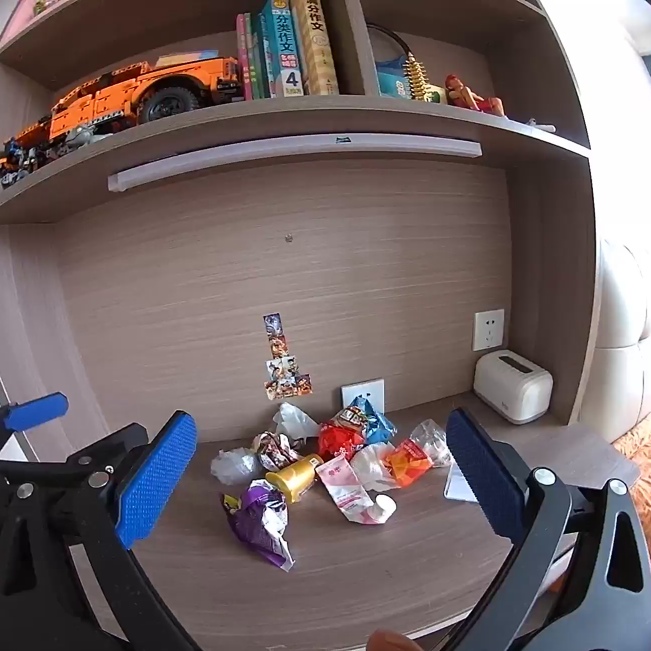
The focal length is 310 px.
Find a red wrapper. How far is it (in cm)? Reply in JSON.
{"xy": [336, 439], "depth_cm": 46.6}
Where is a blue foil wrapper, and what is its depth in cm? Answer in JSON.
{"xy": [377, 430], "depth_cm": 50.3}
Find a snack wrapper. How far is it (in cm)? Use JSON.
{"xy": [258, 516], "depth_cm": 32.0}
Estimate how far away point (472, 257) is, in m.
0.552
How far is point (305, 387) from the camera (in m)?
0.572
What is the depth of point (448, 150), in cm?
33.2
